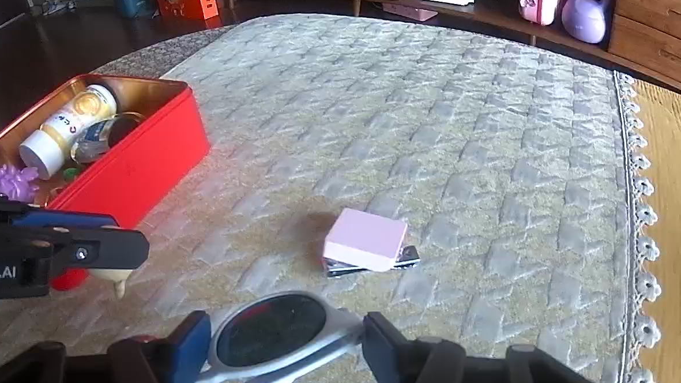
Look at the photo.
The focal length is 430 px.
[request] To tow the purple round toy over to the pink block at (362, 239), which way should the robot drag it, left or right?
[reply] Right
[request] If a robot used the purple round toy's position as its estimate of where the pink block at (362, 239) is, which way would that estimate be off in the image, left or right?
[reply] Left
